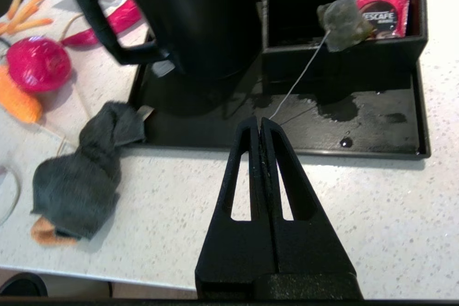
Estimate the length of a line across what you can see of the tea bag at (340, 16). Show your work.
Real span ~ 4.6 cm
Opposite edges: (334, 1), (353, 45)
Apparent span = sqrt((353 - 334)**2 + (45 - 1)**2) = 48 px
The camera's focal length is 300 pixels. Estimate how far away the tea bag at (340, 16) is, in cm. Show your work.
Depth = focal length * real span / apparent span = 300 * 4.6 / 48 = 28.8 cm
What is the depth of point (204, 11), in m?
0.307
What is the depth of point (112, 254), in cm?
34.7
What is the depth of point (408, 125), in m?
0.323
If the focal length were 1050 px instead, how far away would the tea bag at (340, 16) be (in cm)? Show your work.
Depth = focal length * real span / apparent span = 1050 * 4.6 / 48 = 100.6 cm
